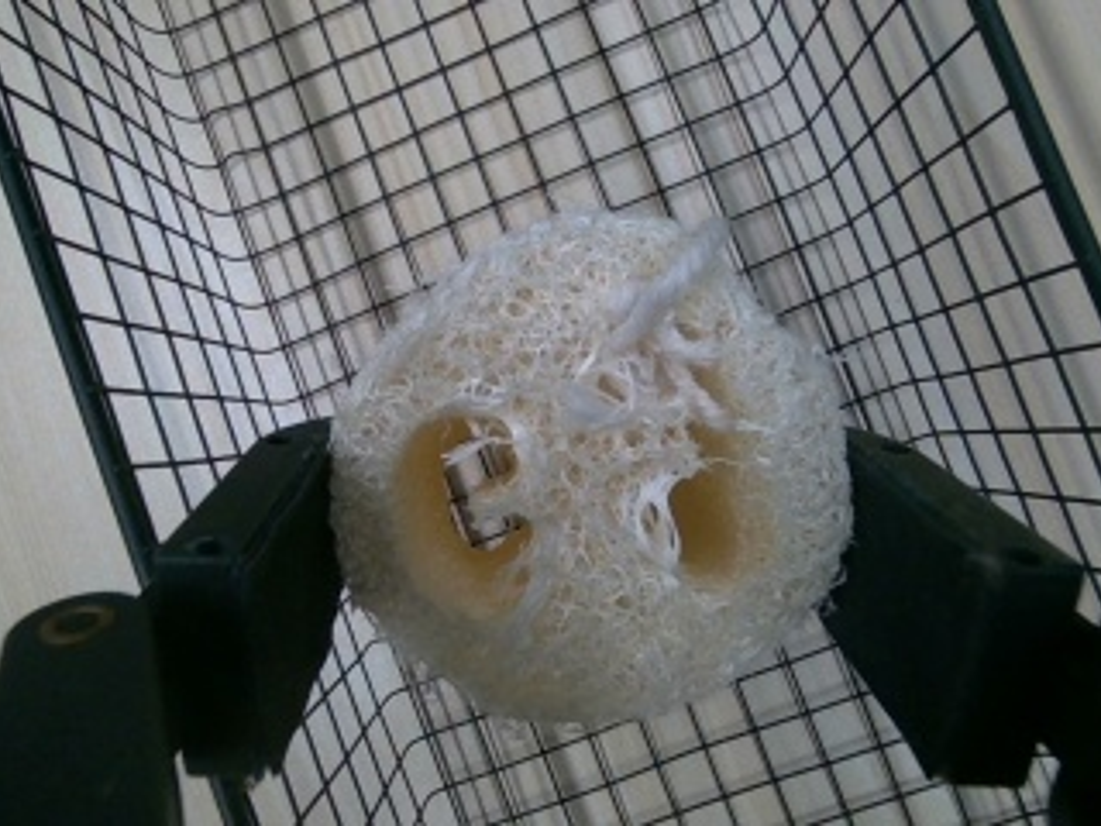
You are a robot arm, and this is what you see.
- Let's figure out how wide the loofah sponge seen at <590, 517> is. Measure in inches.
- The loofah sponge seen at <590, 517> is roughly 2.0 in across.
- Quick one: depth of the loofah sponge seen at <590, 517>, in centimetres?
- The estimated depth of the loofah sponge seen at <590, 517> from the camera is 7.4 cm.
